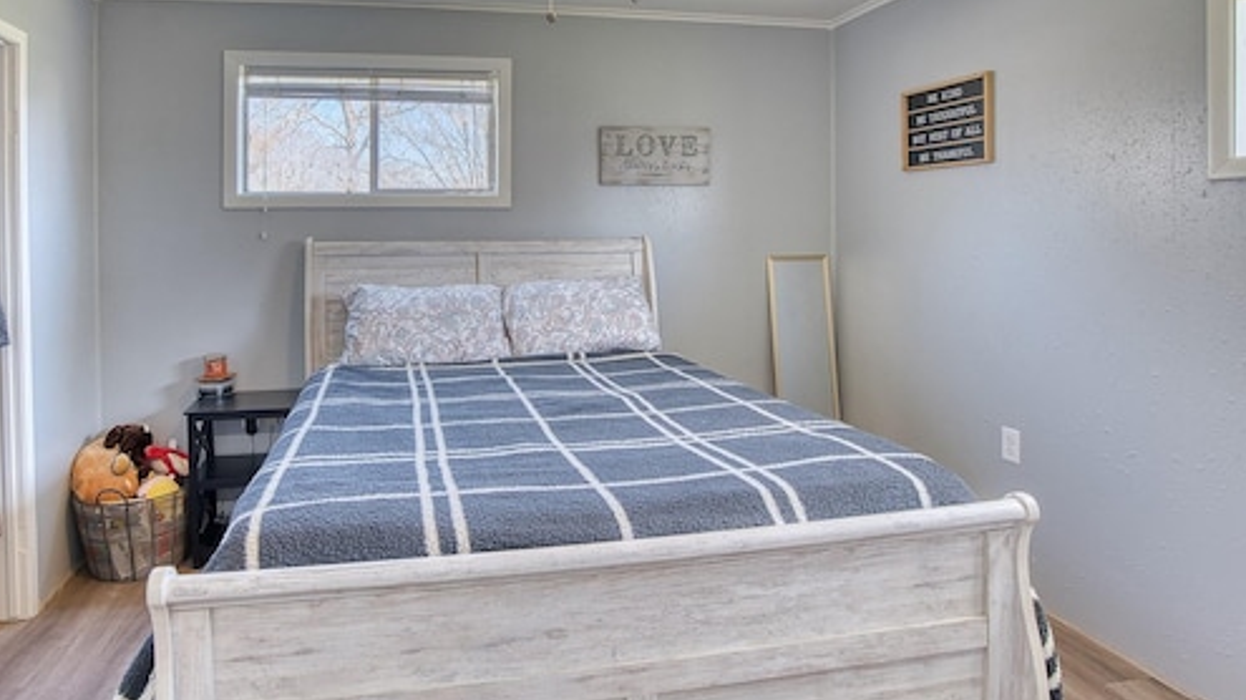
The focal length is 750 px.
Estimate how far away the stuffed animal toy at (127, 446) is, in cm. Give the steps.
Endpoints: (140, 424), (140, 476)
True size ≈ 22.1 cm
Size in pixels = 476 - 424 = 52 px
Distance from the camera = focal length · true size / size in pixels = 750 · 22.1 / 52 = 318.8 cm
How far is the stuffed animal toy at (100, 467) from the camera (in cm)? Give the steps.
Endpoints: (69, 476), (138, 476)
True size ≈ 27.4 cm
Size in pixels = 138 - 69 = 69 px
Distance from the camera = focal length · true size / size in pixels = 750 · 27.4 / 69 = 297.8 cm
